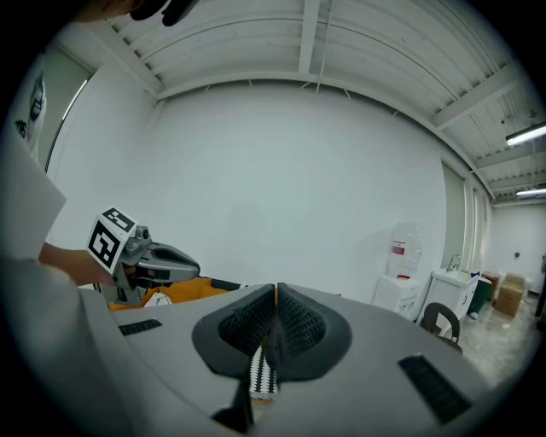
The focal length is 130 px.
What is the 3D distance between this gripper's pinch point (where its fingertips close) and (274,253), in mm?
1014

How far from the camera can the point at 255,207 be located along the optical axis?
3.655ft

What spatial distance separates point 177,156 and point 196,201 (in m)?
0.63

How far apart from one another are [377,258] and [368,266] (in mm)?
124

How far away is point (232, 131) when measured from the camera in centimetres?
116.4

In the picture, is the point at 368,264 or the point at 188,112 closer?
the point at 368,264

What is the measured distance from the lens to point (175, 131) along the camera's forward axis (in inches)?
47.64

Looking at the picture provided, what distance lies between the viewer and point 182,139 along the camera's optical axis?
1.20m

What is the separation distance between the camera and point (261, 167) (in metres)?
1.13

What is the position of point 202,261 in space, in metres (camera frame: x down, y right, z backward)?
(0.409, -0.681, -1.114)

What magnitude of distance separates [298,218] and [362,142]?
1084 mm

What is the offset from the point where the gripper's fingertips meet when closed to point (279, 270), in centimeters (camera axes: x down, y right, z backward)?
(39.4, 5.5, -97.4)

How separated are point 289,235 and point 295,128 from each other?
105.7 cm

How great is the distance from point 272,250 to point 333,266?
57.1 centimetres

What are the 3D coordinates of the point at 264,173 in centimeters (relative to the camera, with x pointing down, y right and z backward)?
(-40.6, -8.9, -112.6)

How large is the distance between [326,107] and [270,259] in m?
1.72

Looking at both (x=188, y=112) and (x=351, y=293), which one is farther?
(x=188, y=112)

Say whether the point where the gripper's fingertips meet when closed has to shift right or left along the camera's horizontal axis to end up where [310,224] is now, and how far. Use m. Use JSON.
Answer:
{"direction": "right", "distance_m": 0.325}

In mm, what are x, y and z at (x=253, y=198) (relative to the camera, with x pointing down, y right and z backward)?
(-179, -177, -1119)

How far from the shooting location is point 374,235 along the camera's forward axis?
104.9 cm

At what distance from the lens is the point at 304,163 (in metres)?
1.11

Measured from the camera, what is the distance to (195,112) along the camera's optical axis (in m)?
1.21

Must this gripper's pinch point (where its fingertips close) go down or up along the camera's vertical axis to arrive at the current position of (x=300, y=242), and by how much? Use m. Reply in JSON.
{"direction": "down", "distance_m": 0.153}

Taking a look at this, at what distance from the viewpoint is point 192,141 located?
1.19 m
